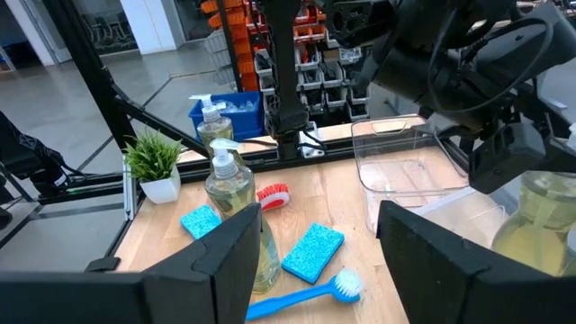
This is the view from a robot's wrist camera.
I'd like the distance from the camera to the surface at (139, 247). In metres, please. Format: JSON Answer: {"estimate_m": 0.558}
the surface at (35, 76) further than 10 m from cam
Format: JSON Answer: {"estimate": false}
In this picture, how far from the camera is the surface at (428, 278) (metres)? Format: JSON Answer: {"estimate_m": 0.073}
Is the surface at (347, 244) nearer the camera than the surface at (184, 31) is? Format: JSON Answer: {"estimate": true}
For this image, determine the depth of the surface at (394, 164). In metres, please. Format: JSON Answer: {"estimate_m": 0.672}
